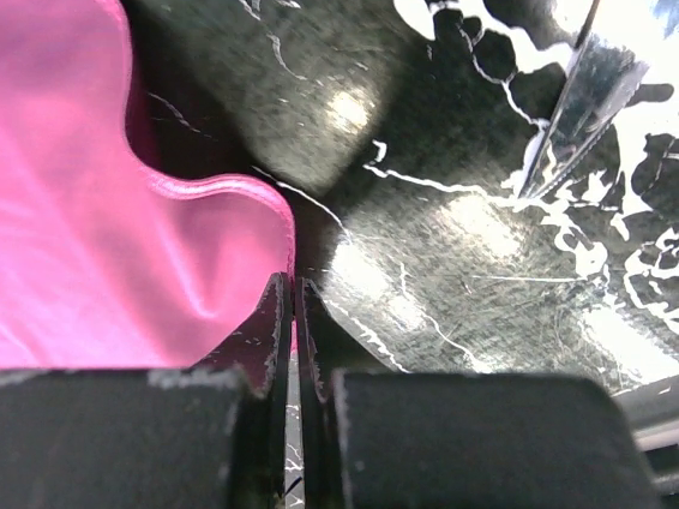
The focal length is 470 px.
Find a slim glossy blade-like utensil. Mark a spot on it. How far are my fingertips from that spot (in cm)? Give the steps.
Where the fingertips would meet: pixel (294, 291), depth ≈ 14.9 cm
Slim glossy blade-like utensil: pixel (637, 9), depth ≈ 10.2 cm
Forward = object depth - fingertip depth = 10.2 - 14.9 = -4.7 cm
Right of the fingertips ≈ 7.6 cm
Down from the fingertips ≈ -6.8 cm
Distance = √(forward² + right² + down²) = √((-4.7)² + 7.6² + (-6.8)²) = 11.2 cm
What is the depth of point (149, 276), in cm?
21.8
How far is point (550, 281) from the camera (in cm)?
14.8
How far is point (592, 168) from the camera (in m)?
0.12
